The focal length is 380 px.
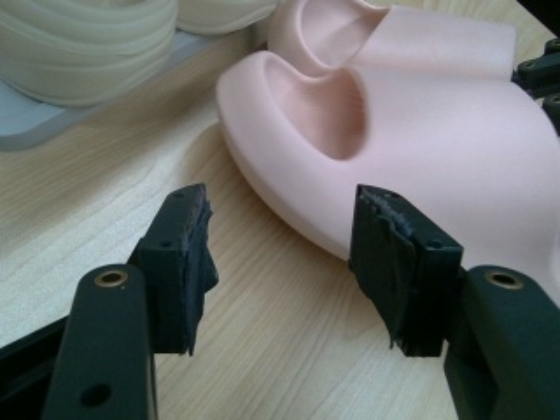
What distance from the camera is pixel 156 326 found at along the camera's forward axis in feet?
0.250

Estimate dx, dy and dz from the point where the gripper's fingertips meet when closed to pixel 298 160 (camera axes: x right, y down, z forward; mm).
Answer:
(8, -23, 47)

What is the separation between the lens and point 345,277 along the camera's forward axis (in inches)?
8.21

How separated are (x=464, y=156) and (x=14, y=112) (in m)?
0.198

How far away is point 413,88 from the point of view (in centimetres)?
18.4

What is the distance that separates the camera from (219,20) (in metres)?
0.214

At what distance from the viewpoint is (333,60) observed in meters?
0.231

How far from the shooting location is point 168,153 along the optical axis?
0.194m

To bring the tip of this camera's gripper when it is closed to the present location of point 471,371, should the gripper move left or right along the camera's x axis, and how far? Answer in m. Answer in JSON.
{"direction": "right", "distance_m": 0.036}

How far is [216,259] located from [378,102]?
105 millimetres

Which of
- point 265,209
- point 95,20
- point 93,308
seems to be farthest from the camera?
point 265,209

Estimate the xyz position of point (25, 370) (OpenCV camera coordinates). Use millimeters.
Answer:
(-45, 28, 62)

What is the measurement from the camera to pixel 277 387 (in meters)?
0.169

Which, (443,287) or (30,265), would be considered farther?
(30,265)

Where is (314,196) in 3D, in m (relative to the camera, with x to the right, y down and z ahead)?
(0.014, -0.005, 0.160)

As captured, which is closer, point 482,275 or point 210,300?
point 482,275

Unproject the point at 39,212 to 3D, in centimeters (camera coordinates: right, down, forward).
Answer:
(-10.5, 0.1, 15.5)

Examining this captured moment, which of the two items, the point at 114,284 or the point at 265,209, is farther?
the point at 265,209

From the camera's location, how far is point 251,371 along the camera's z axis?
0.546ft

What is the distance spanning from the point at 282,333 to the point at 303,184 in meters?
0.072

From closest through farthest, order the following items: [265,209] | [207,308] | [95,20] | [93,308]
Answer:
[93,308] → [95,20] → [207,308] → [265,209]

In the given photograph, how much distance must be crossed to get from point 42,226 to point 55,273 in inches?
0.86

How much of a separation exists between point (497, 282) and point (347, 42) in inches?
7.92

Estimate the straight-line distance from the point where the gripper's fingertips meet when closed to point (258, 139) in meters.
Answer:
0.061

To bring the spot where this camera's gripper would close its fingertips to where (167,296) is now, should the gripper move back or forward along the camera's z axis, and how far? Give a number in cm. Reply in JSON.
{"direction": "back", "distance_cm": 3.7}

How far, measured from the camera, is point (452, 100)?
179 mm

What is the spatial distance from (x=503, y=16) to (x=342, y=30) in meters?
0.304
